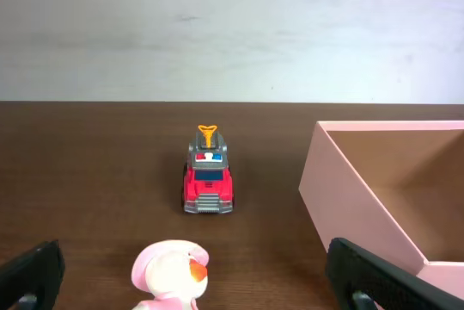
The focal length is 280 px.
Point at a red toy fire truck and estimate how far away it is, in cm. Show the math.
Position in the image: (208, 193)
Opposite edges: (208, 126), (208, 212)
Size in pixels = 212 - 126 = 86 px
Physical size ≈ 10.8 cm
Depth = focal length * physical size / size in pixels = 280 * 10.8 / 86 = 35.2 cm
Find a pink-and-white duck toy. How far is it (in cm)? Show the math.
Position in the image: (170, 270)
Opposite edges: (131, 275), (206, 275)
Size in pixels = 206 - 131 = 75 px
Physical size ≈ 6.7 cm
Depth = focal length * physical size / size in pixels = 280 * 6.7 / 75 = 25.0 cm
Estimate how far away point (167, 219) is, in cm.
33.8
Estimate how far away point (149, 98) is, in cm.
63.1
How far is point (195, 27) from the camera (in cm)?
54.7
